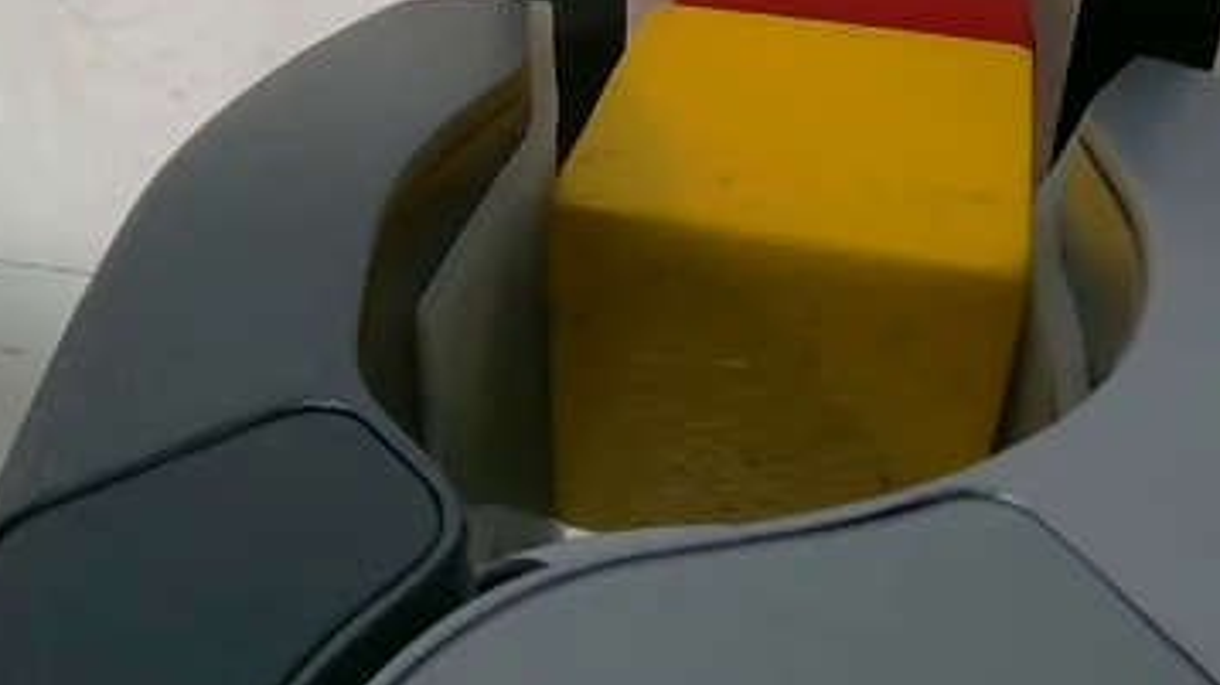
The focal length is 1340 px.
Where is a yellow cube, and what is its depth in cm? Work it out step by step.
Pixel: (788, 209)
Edge pixels: (550, 269), (1027, 269)
Size in the image = 1027 - 550 = 477 px
True size ≈ 3.7 cm
Depth = focal length · true size / size in the image = 1340 · 3.7 / 477 = 10.4 cm
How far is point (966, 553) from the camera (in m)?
0.06
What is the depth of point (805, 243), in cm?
10.3
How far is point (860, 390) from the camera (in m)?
0.11
